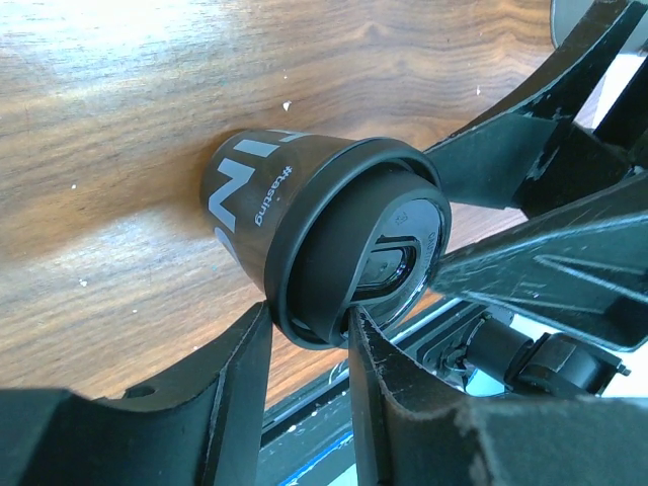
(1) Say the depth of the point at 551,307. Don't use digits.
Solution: Fifteen centimetres
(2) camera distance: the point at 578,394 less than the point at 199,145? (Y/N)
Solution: N
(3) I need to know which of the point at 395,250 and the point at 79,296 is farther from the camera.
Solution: The point at 79,296
